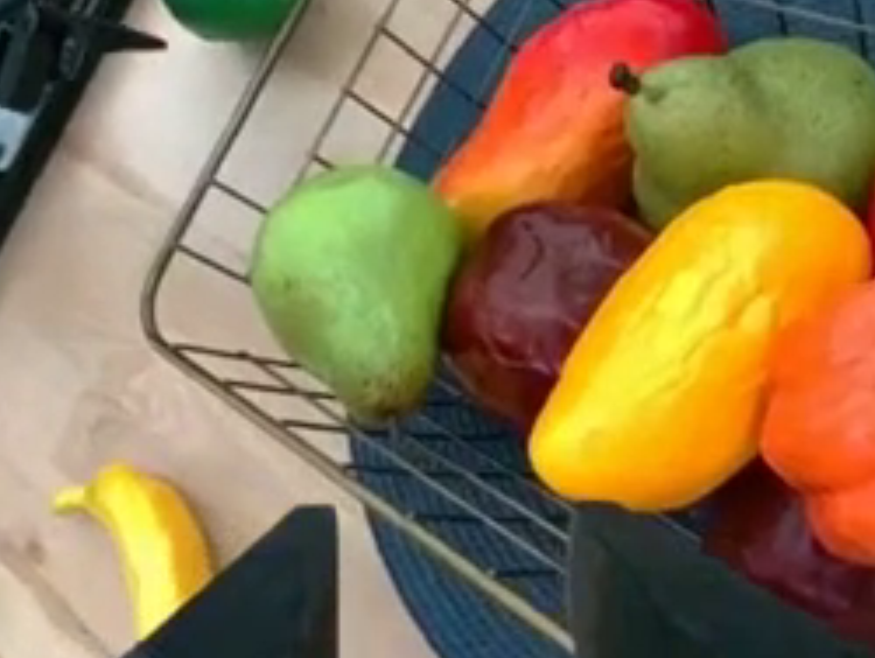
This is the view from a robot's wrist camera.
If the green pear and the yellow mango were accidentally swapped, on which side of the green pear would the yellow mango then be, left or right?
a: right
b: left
b
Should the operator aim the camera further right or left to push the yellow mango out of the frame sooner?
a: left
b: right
a
